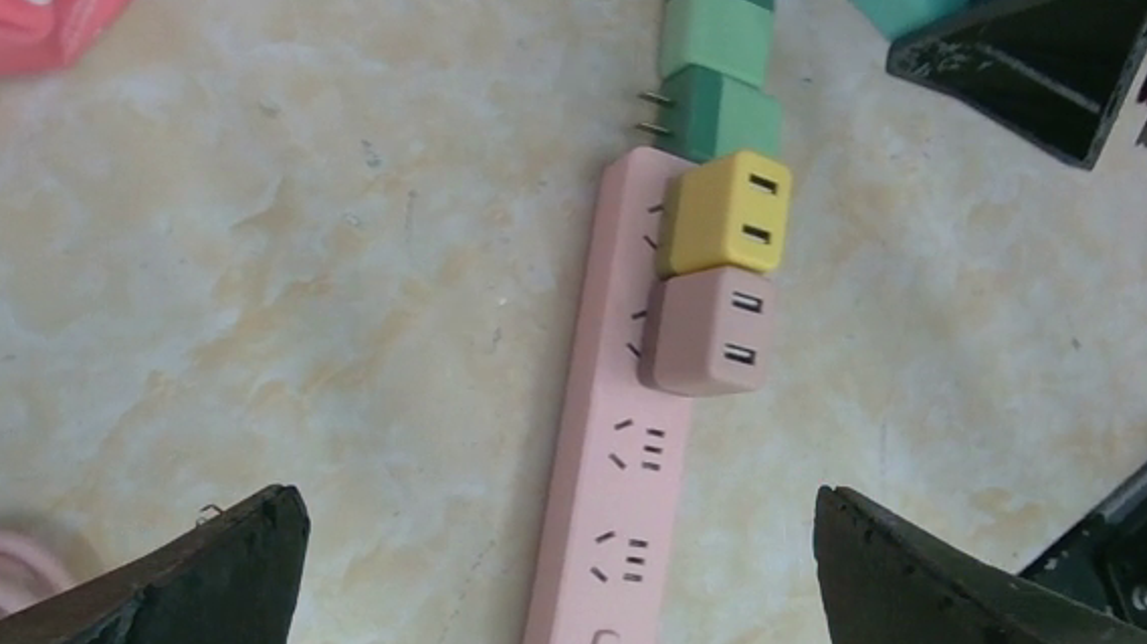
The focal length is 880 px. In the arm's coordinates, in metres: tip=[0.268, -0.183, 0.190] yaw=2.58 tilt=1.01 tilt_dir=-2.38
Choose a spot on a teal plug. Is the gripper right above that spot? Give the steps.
Teal plug: at (717, 15)
Where the gripper would land: (378, 492)
Gap right in the picture ≈ 0.128 m
Gap up in the picture ≈ 0.193 m
Picture right, in the arm's axes = (cos(yaw), sin(yaw)) = (cos(2.58), sin(2.58)) = (-0.846, 0.533)
Picture up, in the arm's axes = (-sin(yaw), cos(yaw)) = (-0.533, -0.846)
Move = gap right × picture right + gap up × picture up = 0.128 × (-0.846, 0.533) + 0.193 × (-0.533, -0.846) = (-0.211, -0.095) m
Target = tip + move = (0.268, -0.183) + (-0.211, -0.095) = (0.057, -0.278) m
Length of the move = √((-0.211)² + (-0.095)²) = 0.231 m
Lined up (within 0.02 m)? 0.231 ≥ 0.02, so no
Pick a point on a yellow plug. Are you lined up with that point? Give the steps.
Yellow plug: at (723, 210)
Where the gripper would land: (378, 492)
Gap right in the picture ≈ 0.104 m
Gap up in the picture ≈ 0.096 m
Picture right, in the arm's axes = (cos(yaw), sin(yaw)) = (cos(2.58), sin(2.58)) = (-0.846, 0.533)
Picture up, in the arm's axes = (-sin(yaw), cos(yaw)) = (-0.533, -0.846)
Move = gap right × picture right + gap up × picture up = 0.104 × (-0.846, 0.533) + 0.096 × (-0.533, -0.846) = (-0.139, -0.026) m
Target = tip + move = (0.268, -0.183) + (-0.139, -0.026) = (0.129, -0.209) m
Length of the move = √((-0.139)² + (-0.026)²) = 0.141 m
Lined up (within 0.02 m)? 0.141 ≥ 0.02, so no
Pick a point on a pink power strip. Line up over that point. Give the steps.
Pink power strip: at (594, 620)
Where the gripper would land: (378, 492)
Gap right in the picture ≈ 0.076 m
Gap up in the picture ≈ -0.047 m
Picture right, in the arm's axes = (cos(yaw), sin(yaw)) = (cos(2.58), sin(2.58)) = (-0.846, 0.533)
Picture up, in the arm's axes = (-sin(yaw), cos(yaw)) = (-0.533, -0.846)
Move = gap right × picture right + gap up × picture up = 0.076 × (-0.846, 0.533) + (-0.047) × (-0.533, -0.846) = (-0.039, 0.080) m
Target = tip + move = (0.268, -0.183) + (-0.039, 0.080) = (0.229, -0.103) m
Length of the move = √((-0.039)² + 0.080²) = 0.089 m
Lined up already (within 0.02 m)? 0.089 ≥ 0.02, so no
